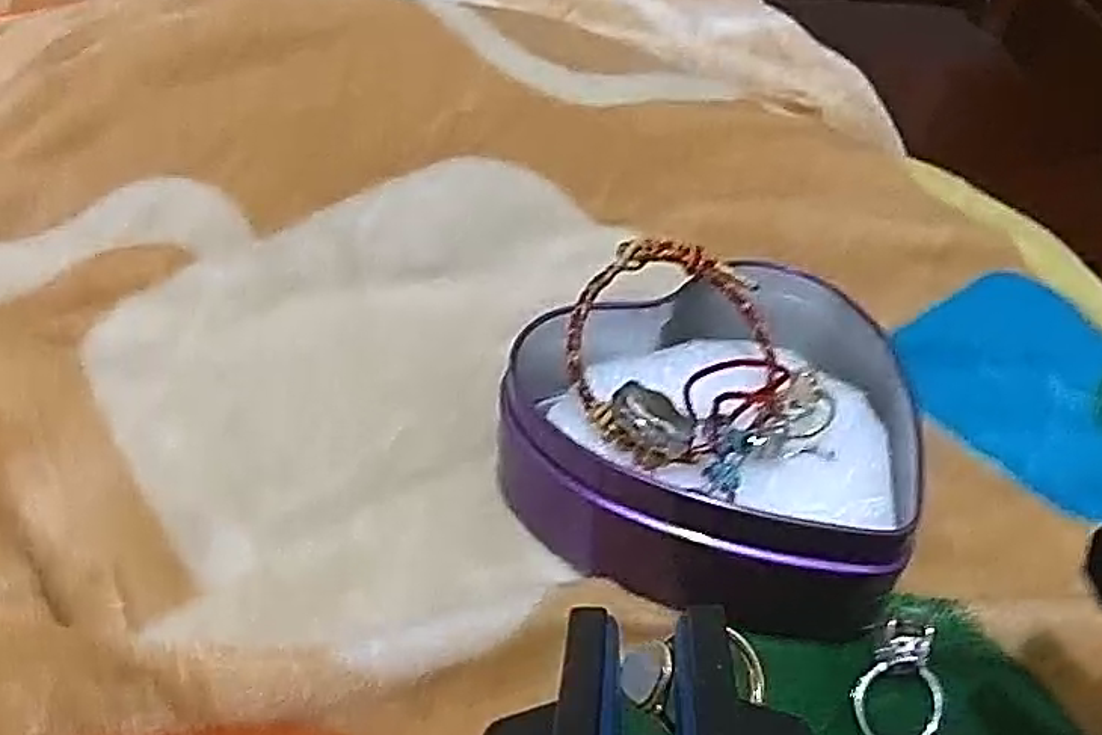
Operator: What width must the gripper clear to close on the heart-shaped tin?
Robot: I'd put it at 9.7 centimeters.
Operator: Camera distance of the blanket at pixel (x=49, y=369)?
Robot: Depth: 20.2 centimeters.
Operator: Please report the distance between the lens and the heart-shaped tin.
Robot: Roughly 18.9 centimeters.
